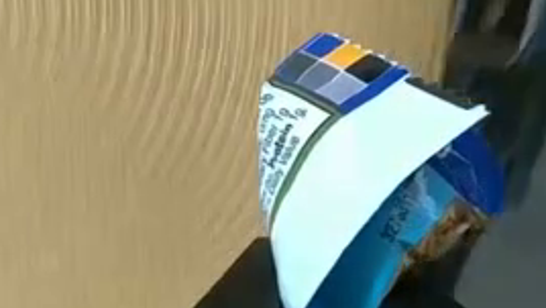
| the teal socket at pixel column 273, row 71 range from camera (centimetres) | not found |
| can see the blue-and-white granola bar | true |
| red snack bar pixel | can't see any red snack bar |
